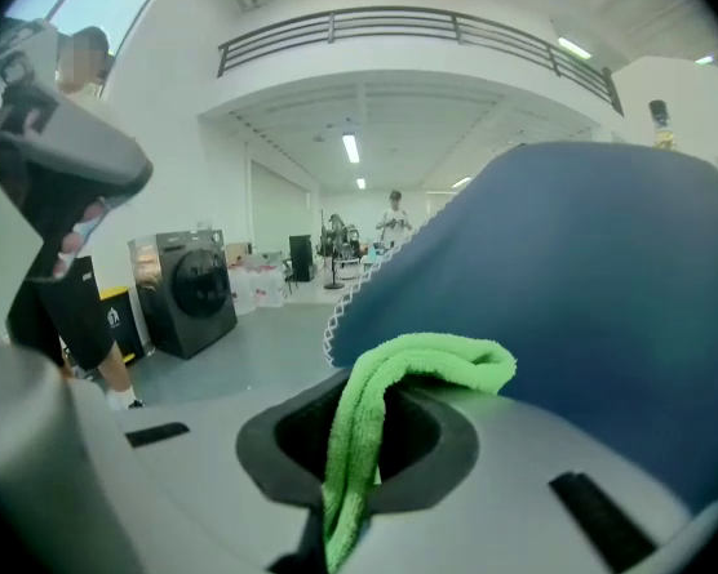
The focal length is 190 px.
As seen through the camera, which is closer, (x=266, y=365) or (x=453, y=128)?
(x=266, y=365)

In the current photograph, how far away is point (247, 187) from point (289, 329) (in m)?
2.632

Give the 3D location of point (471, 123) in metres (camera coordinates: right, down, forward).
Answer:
(1.848, -2.644, 2.255)

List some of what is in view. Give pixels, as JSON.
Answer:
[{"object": "chair", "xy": [595, 333]}, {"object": "cloth", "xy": [358, 427]}]

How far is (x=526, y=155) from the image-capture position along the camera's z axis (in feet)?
0.365

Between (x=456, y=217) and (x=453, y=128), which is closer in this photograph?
(x=456, y=217)

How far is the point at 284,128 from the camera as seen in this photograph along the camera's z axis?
2.487m

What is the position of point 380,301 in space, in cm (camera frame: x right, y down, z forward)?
(1.6, 1.1, 14.9)

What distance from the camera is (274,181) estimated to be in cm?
373.6

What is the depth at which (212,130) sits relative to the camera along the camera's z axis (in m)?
1.707

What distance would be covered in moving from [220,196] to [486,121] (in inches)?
159.65

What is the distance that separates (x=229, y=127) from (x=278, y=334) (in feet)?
9.613

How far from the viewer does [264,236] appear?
11.739 feet

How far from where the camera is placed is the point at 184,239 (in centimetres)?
101.6

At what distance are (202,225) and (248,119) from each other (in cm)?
215.8

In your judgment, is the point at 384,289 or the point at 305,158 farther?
the point at 305,158

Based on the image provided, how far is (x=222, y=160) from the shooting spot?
6.764 feet

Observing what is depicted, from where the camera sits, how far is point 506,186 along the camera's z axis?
117 millimetres
